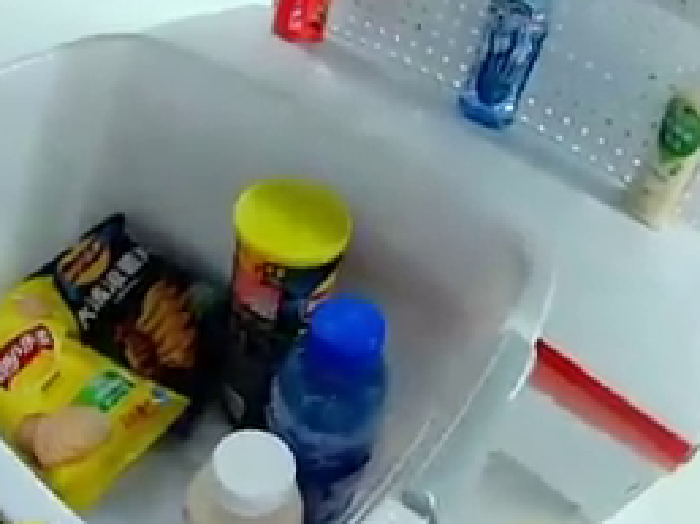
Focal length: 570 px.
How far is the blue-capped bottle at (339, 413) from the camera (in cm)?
31.4
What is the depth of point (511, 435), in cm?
43.0
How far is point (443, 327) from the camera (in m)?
0.375
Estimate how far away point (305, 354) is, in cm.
29.1
